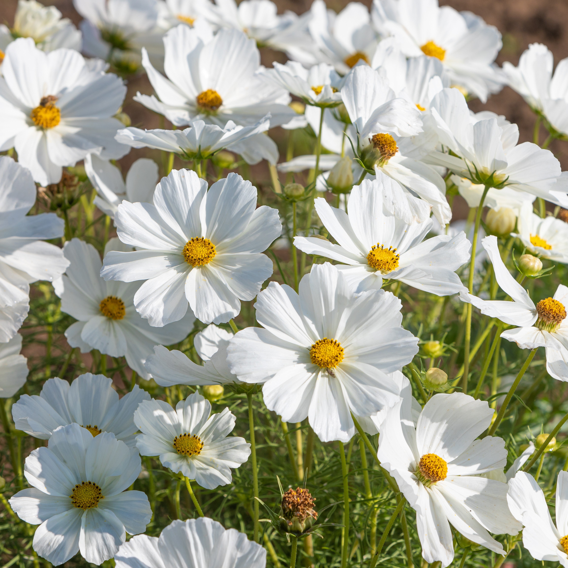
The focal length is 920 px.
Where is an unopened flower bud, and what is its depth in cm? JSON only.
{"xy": [341, 176], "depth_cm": 48.5}
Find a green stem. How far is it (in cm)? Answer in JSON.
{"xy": [511, 392], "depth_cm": 41.5}
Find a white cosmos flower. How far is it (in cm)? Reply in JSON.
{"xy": [324, 351], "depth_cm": 39.8}
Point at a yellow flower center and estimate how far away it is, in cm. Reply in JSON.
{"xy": [432, 469], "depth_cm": 40.3}
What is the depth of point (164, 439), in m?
0.417
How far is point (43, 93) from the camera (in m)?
0.556
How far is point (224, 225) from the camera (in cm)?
43.4
